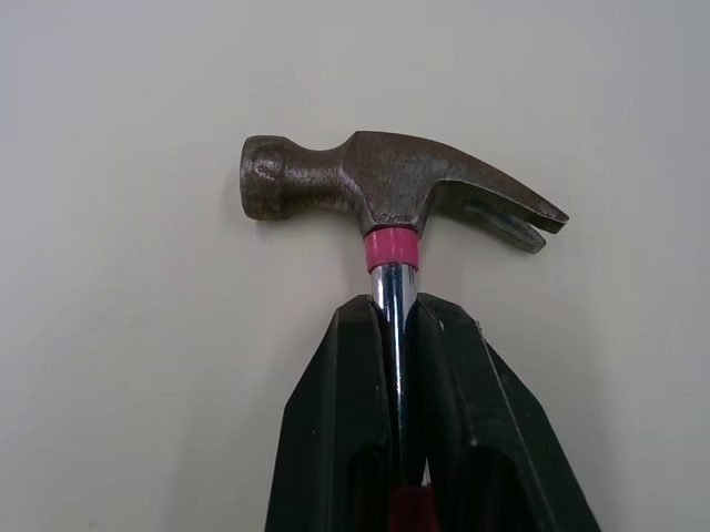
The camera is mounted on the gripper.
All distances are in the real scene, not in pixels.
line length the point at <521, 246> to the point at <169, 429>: 9.6 centimeters
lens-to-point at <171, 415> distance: 10.0 centimeters
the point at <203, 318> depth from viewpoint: 10.9 centimeters
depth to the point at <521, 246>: 11.4 centimeters
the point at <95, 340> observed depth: 10.7 centimeters
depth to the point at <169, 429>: 9.9 centimeters
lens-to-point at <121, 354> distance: 10.6 centimeters
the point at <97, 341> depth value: 10.7 centimeters
